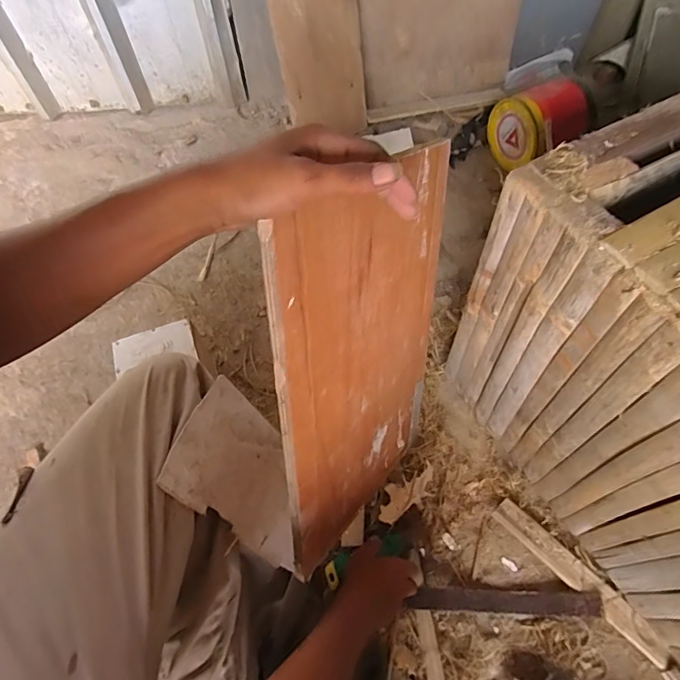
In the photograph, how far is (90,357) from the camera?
857 millimetres

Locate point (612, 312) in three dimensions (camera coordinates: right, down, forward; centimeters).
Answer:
(23.6, -2.3, 38.6)

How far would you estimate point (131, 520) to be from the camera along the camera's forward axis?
0.440m

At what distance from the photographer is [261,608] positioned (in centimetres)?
61.2

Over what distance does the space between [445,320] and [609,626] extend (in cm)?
50.0

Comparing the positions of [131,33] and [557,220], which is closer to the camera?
[557,220]

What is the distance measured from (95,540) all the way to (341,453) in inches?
10.09

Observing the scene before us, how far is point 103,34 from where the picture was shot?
3.495 feet

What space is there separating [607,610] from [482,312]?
0.430m

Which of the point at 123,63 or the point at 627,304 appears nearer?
the point at 627,304

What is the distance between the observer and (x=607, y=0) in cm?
104.5

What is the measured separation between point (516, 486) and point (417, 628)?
246 millimetres

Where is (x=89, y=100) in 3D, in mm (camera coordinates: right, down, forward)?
(-668, -640, 1191)

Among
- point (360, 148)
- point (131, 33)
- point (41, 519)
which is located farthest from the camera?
point (131, 33)

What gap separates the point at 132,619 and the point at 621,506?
1.698 ft

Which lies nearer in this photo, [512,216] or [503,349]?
[512,216]

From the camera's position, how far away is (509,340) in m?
0.538

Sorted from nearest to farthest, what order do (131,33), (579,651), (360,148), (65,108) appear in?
1. (360,148)
2. (579,651)
3. (131,33)
4. (65,108)

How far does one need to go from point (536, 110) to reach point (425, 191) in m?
0.602

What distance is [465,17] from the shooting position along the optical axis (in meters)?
0.989

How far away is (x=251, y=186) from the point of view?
280 millimetres

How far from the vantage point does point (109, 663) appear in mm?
367

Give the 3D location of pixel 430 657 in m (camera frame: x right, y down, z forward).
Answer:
(0.121, 0.424, 0.597)
